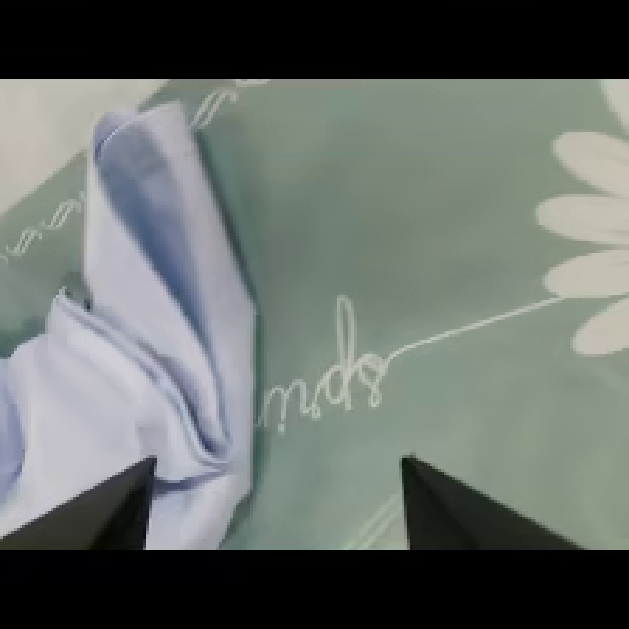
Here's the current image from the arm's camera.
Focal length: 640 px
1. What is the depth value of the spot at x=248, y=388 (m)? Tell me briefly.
Its depth is about 0.286 m.
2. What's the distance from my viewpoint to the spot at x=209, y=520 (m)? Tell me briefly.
0.302 m.
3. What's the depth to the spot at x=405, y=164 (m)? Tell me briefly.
Roughly 0.226 m.
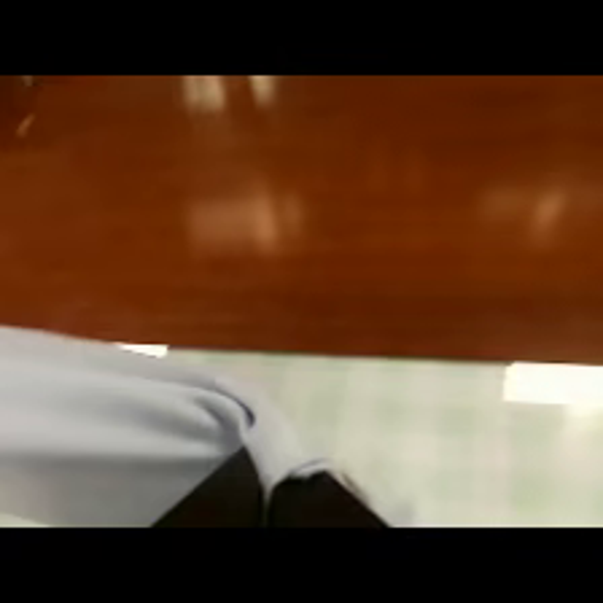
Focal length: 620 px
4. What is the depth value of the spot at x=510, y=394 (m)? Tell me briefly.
Its depth is about 0.710 m.
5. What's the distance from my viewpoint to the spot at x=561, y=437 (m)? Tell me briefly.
0.671 m.
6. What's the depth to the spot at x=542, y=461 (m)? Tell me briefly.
Roughly 0.661 m.
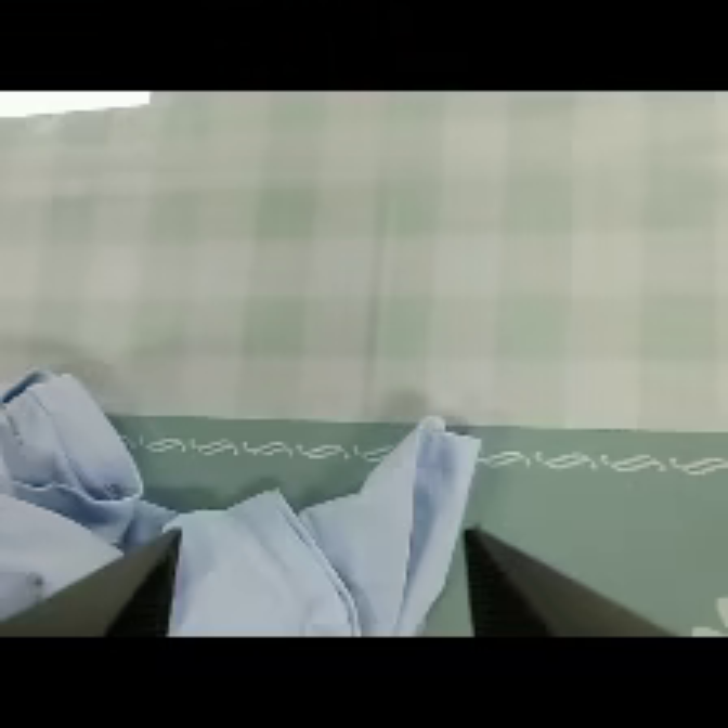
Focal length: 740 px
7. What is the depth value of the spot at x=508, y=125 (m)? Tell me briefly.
Its depth is about 0.467 m.
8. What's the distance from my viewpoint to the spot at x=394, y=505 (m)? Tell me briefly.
0.413 m.
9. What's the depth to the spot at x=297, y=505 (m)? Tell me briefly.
Roughly 0.450 m.
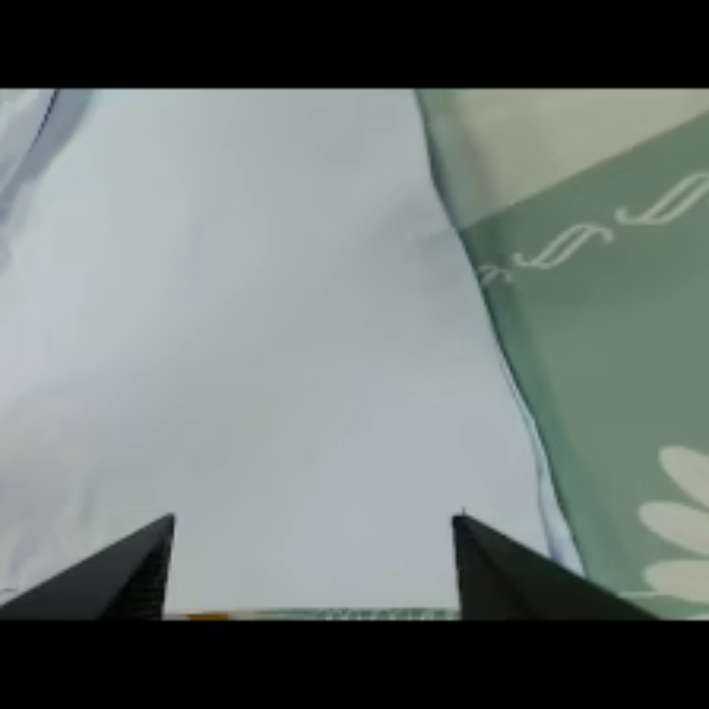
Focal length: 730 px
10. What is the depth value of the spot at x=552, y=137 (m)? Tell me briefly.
Its depth is about 0.224 m.
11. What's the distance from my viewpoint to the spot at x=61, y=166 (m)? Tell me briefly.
0.396 m.
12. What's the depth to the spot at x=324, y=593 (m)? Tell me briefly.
Roughly 0.345 m.
